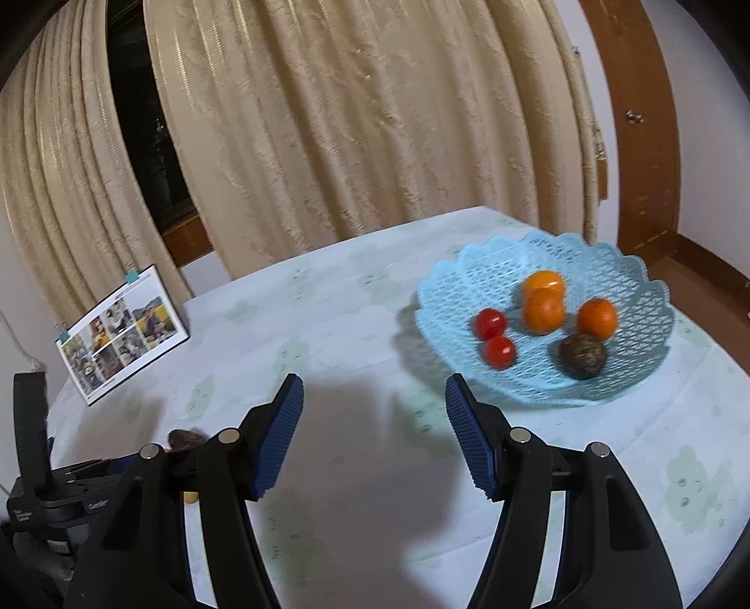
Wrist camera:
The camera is 7.0 inches above the table.
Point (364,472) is 0.0 inches above the table.
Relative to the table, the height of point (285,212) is 3.3 inches.
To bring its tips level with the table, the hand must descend 3.1 inches.
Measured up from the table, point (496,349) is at 0.8 inches.
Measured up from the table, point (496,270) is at 1.1 inches.
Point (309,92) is 12.9 inches above the table.
